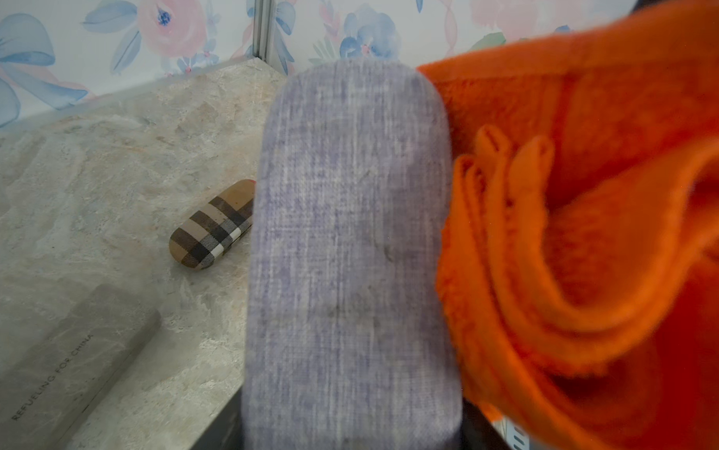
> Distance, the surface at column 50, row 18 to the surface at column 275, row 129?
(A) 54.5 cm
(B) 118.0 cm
A
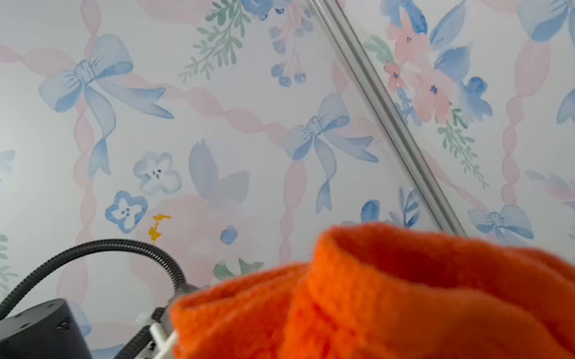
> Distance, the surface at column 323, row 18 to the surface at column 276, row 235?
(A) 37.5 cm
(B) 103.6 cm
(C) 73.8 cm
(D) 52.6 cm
A
